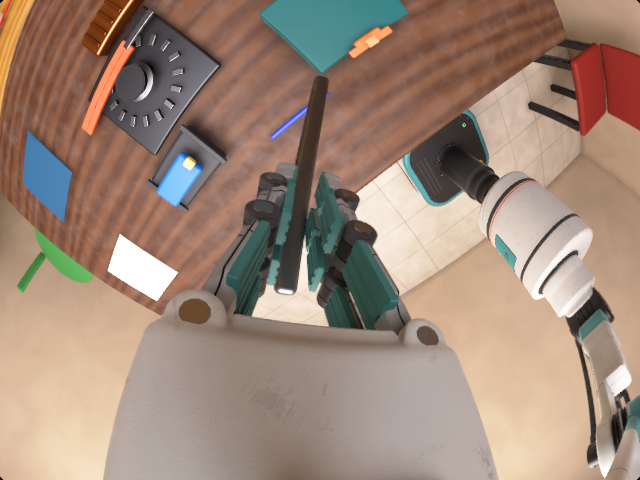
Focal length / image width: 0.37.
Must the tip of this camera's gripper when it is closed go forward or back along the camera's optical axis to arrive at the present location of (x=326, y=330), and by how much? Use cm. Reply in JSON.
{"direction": "back", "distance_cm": 8.9}

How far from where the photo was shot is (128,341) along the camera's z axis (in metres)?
1.312

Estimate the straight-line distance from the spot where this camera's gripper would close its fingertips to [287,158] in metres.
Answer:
0.322

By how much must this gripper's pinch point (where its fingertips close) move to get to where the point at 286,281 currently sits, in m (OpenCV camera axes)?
(-0.010, 0.044, 0.007)

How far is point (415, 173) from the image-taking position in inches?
41.52

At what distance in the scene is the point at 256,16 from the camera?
0.258 meters

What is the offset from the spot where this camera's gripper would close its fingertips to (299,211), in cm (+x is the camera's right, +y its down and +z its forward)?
(-0.3, -0.4, 2.1)

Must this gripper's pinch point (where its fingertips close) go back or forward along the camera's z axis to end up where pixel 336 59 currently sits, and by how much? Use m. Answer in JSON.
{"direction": "forward", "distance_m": 0.136}

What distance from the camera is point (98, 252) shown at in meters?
0.504

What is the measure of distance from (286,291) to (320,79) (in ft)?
0.680

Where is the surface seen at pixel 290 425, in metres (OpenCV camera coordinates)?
(-0.005, 0.032, 0.033)

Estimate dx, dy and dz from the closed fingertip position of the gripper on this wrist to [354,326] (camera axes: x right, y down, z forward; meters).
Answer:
(0.026, 0.052, -0.054)

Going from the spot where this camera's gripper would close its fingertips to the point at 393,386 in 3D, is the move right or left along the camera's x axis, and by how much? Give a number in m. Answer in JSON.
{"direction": "right", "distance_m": 0.028}

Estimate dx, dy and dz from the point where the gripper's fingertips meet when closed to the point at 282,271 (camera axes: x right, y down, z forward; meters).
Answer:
(-0.013, 0.037, 0.008)

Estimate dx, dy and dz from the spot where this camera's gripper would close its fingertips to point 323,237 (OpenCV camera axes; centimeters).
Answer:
(1.3, 1.5, -3.2)

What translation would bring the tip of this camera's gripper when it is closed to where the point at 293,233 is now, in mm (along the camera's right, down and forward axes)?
(-6, 12, 16)

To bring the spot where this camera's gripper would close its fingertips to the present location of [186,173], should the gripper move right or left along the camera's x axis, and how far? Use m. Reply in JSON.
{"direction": "left", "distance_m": 0.224}

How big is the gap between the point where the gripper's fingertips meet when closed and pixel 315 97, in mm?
130
